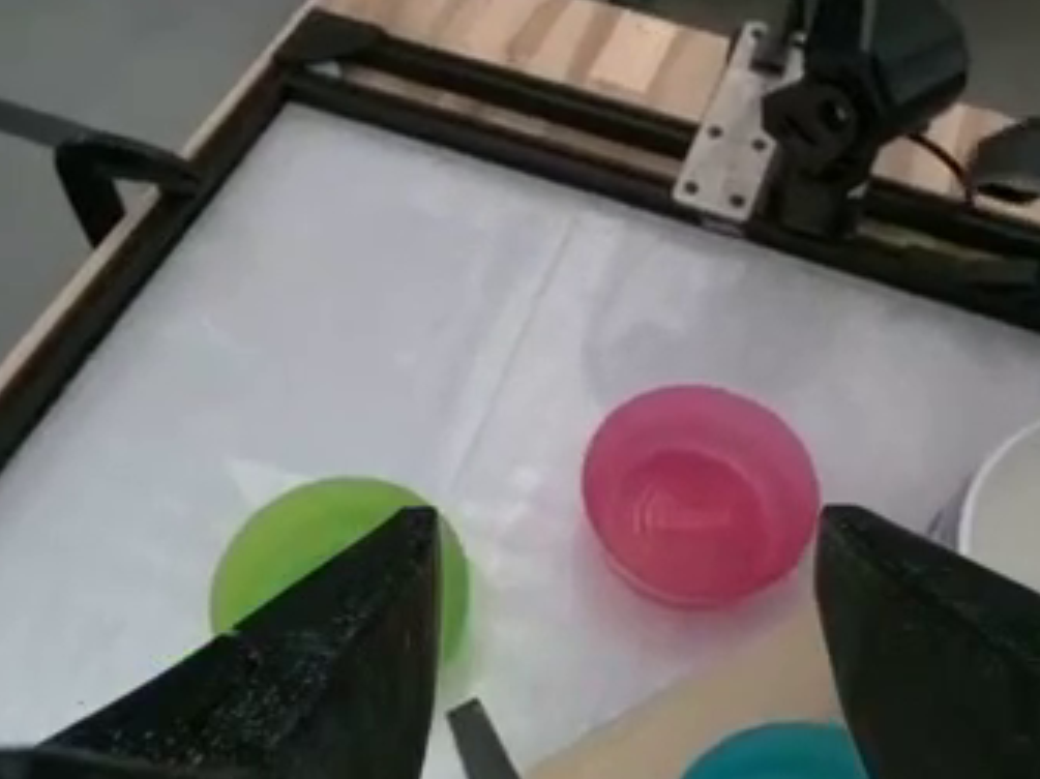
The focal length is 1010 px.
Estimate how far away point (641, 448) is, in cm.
54.0
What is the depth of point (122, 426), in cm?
56.2
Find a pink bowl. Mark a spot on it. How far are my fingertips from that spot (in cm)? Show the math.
Where the fingertips would meet: pixel (632, 554), depth ≈ 11.0 cm
Pink bowl: pixel (700, 482), depth ≈ 54.1 cm
Forward = object depth − fingertip depth = 54.1 − 11.0 = 43.1 cm
Right of the fingertips ≈ 7.6 cm
Down from the fingertips ≈ 3.7 cm
Distance = √(forward² + right² + down²) = √(43.1² + 7.6² + 3.7²) = 43.9 cm
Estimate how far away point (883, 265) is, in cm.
63.4
